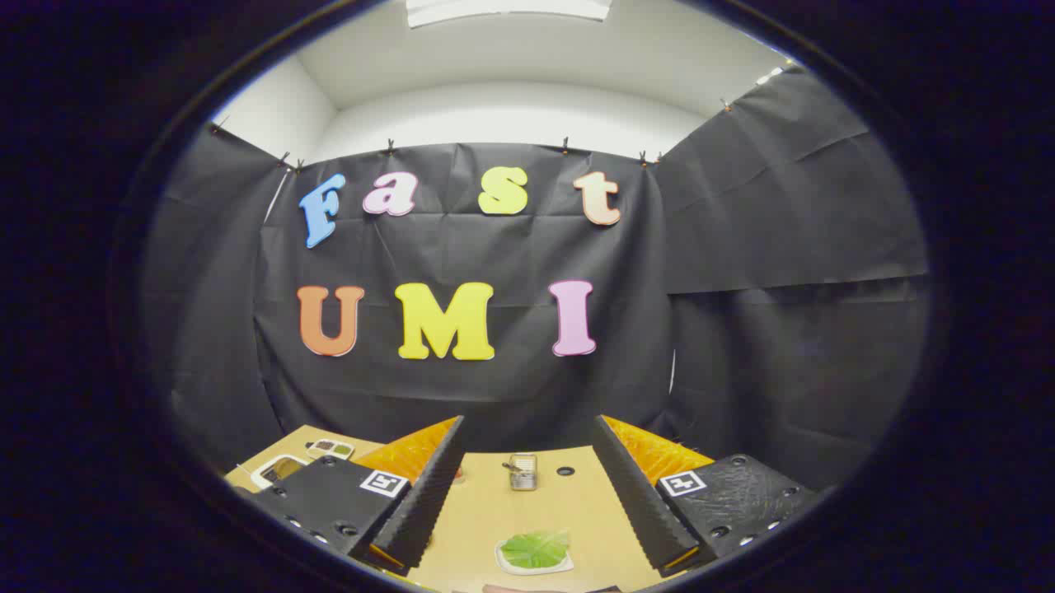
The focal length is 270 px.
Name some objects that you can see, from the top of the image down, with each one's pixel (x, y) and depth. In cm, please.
1. black curtain: [518, 220], 96.4 cm
2. orange letter U: [311, 298], 77.2 cm
3. yellow letter M: [465, 315], 90.9 cm
4. metal mesh pen holder: [525, 479], 54.4 cm

